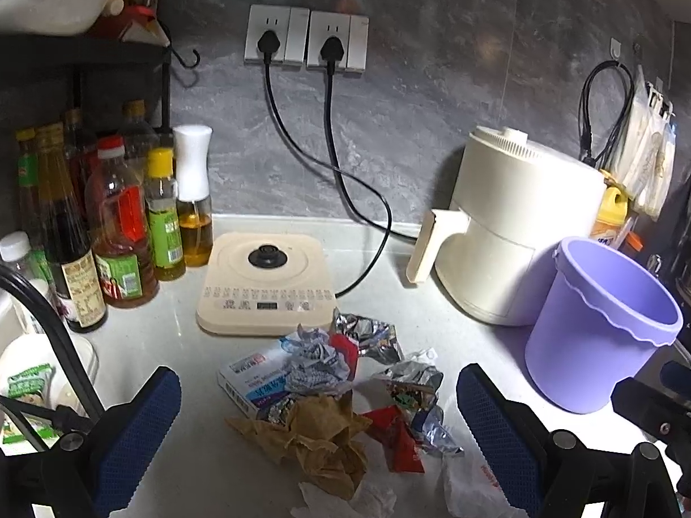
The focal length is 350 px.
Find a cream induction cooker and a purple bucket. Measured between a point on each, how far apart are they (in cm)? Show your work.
Cream induction cooker: at (265, 283), depth: about 45.6 cm
Purple bucket: at (608, 313), depth: about 24.9 cm
Gap in the image plane: about 35.2 cm
Depth gap = 45.6 - 24.9 = 20.7 cm
Straight-line distance = sqrt(gap in the image plane^2 + depth gap^2) = sqrt(35.2^2 + 20.7^2) = 40.8 cm
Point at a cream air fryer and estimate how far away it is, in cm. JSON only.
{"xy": [523, 196], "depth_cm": 36.7}
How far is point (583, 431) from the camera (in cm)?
29.9
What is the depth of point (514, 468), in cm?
6.6
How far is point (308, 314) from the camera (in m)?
0.411
